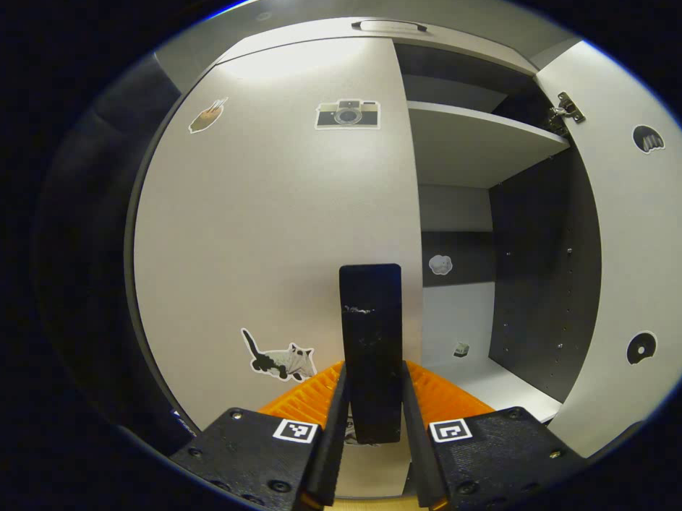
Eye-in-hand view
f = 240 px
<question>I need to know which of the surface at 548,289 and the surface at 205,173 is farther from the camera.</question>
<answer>surface at 548,289</answer>
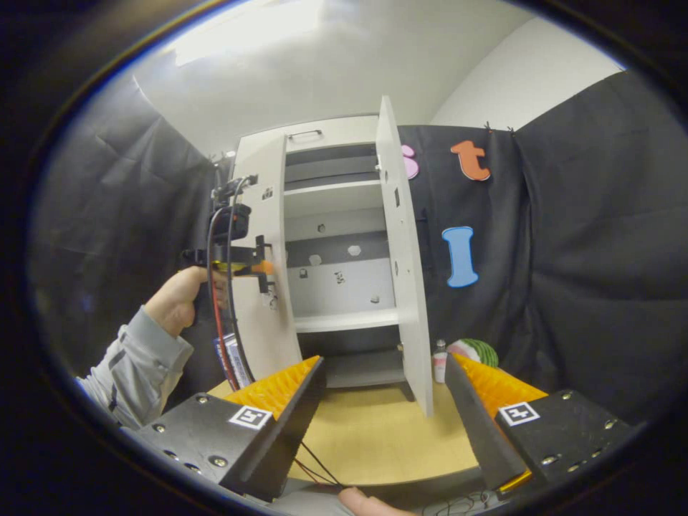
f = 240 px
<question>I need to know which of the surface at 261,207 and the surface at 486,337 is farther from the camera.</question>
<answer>surface at 486,337</answer>
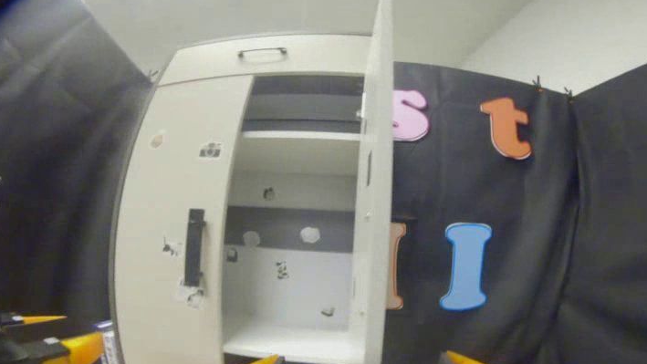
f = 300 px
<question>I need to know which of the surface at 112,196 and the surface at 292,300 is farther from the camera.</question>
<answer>surface at 292,300</answer>
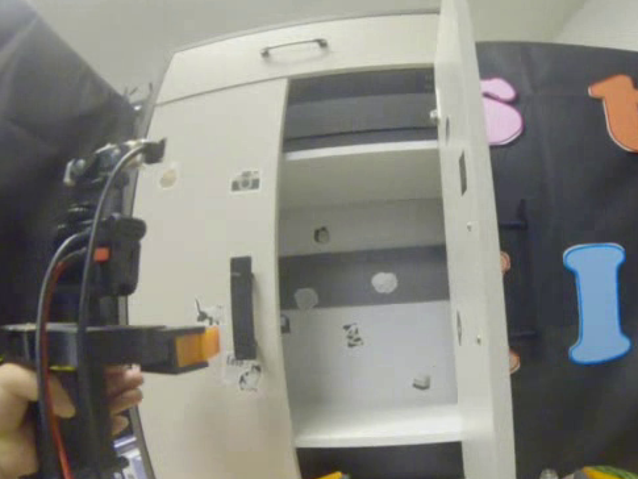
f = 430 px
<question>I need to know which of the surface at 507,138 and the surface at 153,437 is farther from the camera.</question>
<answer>surface at 507,138</answer>
